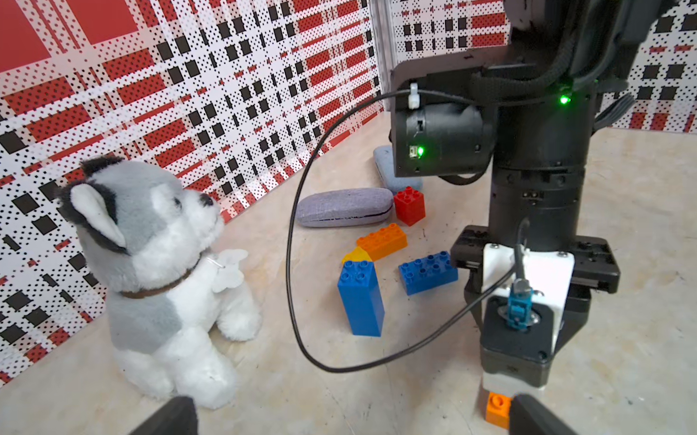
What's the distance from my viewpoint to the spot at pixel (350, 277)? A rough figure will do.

approx. 32 cm

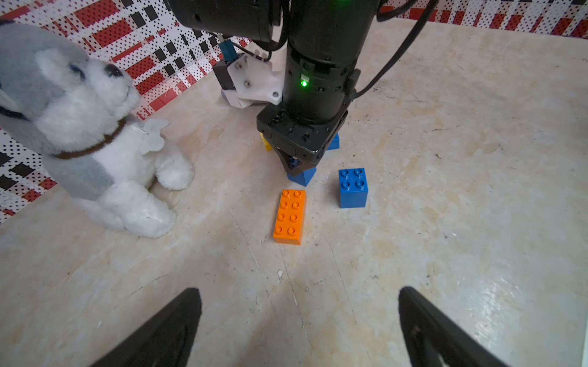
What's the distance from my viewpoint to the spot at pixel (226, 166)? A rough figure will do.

approx. 35 cm

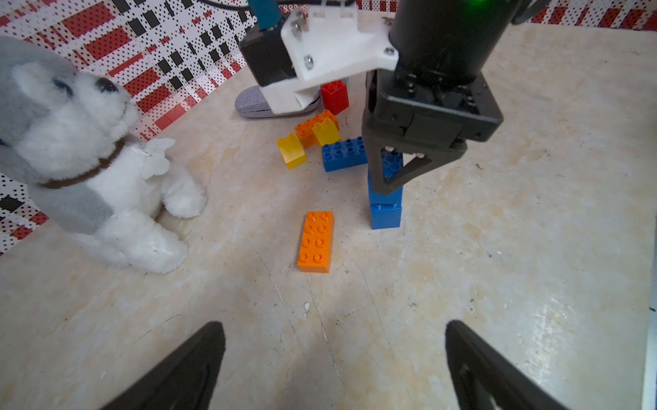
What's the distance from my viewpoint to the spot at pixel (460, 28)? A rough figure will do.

approx. 10 cm

